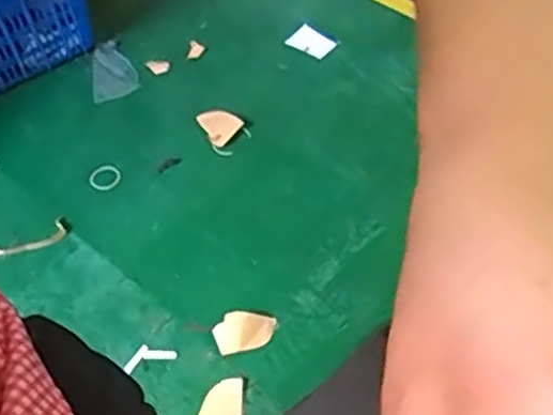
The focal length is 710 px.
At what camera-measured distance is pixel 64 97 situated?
149.0cm

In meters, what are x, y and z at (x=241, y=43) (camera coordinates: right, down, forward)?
(-0.079, -0.369, 1.597)

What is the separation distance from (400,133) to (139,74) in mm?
582

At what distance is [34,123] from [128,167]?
22.9 cm

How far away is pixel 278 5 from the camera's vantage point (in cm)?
171.5

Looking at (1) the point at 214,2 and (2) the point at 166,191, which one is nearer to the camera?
(2) the point at 166,191

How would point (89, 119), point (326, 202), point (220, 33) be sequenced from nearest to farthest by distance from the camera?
1. point (326, 202)
2. point (89, 119)
3. point (220, 33)

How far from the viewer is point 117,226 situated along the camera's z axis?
1.268m

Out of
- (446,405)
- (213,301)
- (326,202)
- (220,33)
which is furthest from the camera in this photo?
(220,33)

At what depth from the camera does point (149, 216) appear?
1285mm

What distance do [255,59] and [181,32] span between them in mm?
203

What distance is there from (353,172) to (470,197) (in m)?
1.178

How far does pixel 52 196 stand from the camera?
1.303 metres

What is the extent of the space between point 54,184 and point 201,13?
0.584 m

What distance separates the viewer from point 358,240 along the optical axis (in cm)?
120.4

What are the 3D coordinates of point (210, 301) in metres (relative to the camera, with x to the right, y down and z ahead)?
(-0.106, 0.151, 1.145)

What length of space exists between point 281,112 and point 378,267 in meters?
0.441

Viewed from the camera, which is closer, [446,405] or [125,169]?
[446,405]

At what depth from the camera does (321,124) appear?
1417 millimetres

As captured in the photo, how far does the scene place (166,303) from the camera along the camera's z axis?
1.155m

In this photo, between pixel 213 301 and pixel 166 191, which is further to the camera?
pixel 166 191

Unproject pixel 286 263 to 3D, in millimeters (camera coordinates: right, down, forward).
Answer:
(16, 95, 1195)

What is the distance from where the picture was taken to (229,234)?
1251mm
